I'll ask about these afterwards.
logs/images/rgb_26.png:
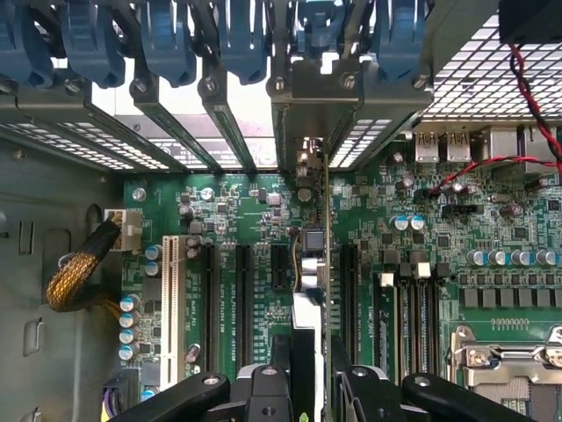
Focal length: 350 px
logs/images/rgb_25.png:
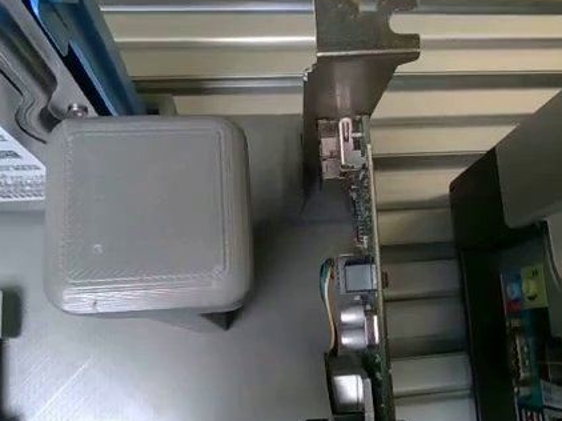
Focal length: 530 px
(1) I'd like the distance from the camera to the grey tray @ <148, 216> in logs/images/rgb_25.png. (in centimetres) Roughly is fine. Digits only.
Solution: 8
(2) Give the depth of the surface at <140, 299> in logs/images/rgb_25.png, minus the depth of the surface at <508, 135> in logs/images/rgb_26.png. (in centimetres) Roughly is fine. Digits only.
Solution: -10
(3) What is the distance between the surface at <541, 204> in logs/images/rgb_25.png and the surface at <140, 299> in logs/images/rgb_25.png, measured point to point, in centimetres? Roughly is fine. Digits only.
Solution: 13
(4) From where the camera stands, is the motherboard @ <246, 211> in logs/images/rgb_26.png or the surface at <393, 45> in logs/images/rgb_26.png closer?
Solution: surface at <393, 45> in logs/images/rgb_26.png
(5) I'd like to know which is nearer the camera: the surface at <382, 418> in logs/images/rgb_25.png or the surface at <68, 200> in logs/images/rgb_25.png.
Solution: surface at <68, 200> in logs/images/rgb_25.png
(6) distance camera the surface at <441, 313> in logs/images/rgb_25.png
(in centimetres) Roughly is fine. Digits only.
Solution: 22
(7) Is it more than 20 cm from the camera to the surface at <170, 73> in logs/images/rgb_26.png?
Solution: Nope.
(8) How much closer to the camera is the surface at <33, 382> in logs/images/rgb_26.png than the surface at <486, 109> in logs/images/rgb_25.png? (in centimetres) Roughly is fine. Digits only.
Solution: 10
